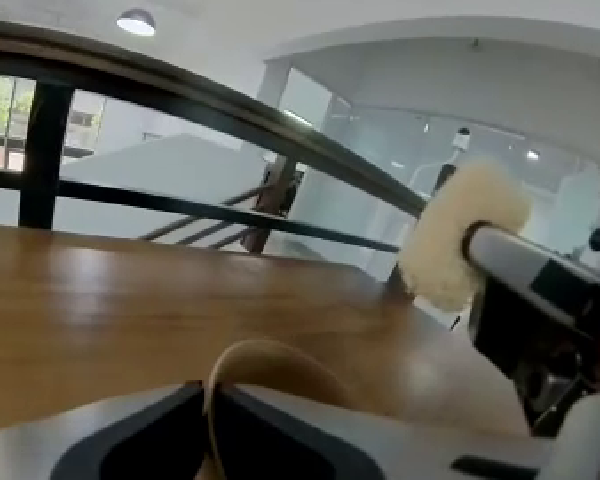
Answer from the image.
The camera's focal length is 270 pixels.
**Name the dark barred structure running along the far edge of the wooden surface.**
a railing

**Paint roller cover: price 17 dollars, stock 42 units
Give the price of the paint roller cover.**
17 dollars

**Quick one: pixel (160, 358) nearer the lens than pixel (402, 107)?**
yes

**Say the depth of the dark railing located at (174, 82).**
36.7 centimetres

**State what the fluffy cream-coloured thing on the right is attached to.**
It is on the end of a grey and black mechanical arm.

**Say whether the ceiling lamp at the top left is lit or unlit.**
lit

